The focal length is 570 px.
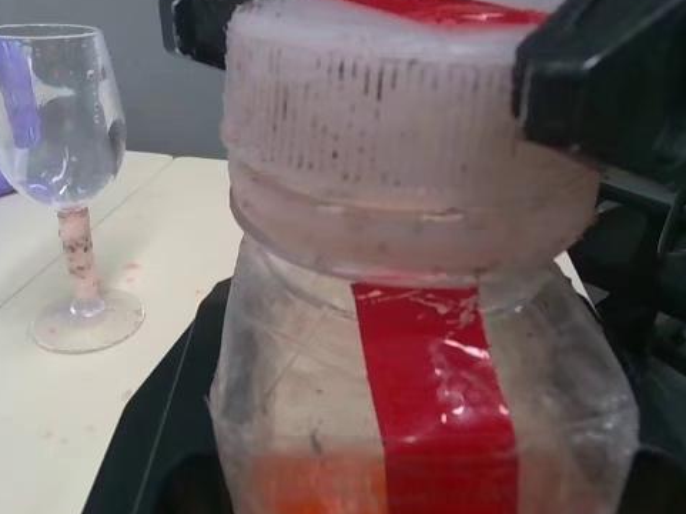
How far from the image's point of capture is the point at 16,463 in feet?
0.89

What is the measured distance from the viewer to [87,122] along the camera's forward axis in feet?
0.97

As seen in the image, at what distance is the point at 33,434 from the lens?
0.29 meters

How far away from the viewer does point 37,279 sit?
1.351ft

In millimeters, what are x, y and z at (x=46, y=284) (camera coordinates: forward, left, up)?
(407, 216, -20)

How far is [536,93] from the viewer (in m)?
0.05

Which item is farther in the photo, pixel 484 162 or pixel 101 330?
pixel 101 330

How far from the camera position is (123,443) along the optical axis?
0.06 m

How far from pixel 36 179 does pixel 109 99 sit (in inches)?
2.29

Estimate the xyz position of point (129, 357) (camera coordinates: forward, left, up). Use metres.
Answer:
(0.344, 0.130, -0.061)

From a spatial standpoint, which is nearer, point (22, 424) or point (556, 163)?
point (556, 163)

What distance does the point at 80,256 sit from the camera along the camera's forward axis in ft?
1.12

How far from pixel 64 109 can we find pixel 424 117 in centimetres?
28.2

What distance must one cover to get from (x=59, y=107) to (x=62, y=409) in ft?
0.53

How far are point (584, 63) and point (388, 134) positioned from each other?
0.02m

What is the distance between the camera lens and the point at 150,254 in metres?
0.45

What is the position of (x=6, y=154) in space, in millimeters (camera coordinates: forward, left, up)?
(288, 176, 53)

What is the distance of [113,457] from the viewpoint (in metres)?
0.06

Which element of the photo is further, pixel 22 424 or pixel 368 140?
pixel 22 424

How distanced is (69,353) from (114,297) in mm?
60

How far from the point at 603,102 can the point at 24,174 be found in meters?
0.31
